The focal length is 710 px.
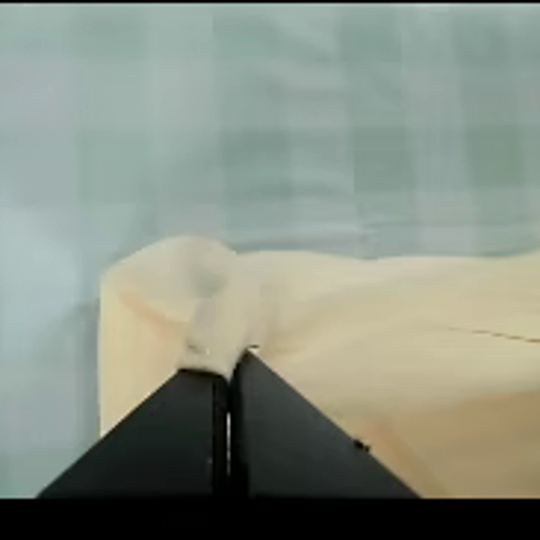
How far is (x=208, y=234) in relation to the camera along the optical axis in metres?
0.373

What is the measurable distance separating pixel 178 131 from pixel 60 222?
8.0 centimetres

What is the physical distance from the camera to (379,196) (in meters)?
0.412

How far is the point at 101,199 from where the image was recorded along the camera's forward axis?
1.174 ft

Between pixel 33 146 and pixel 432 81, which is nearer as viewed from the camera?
pixel 33 146

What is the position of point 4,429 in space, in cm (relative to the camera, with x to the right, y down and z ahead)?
(-12.4, 7.4, 32.6)

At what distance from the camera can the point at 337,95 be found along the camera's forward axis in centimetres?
41.3

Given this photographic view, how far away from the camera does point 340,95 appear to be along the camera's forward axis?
0.414 metres

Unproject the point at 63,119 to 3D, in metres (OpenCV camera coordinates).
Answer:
(-0.105, -0.077, 0.357)

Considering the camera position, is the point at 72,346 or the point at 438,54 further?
the point at 438,54

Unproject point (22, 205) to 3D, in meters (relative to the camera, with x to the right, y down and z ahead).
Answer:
(-0.122, -0.032, 0.344)

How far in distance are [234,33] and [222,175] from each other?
0.274 feet

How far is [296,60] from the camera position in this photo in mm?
408

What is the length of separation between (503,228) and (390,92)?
0.351 feet

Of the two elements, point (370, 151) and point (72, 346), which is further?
point (370, 151)

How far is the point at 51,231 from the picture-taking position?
34.7cm

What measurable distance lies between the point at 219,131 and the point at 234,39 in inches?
2.18

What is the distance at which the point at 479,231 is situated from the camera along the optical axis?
0.431 metres

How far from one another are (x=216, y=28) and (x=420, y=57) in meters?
0.129

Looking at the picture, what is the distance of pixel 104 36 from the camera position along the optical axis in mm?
371

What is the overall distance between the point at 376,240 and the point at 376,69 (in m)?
0.104
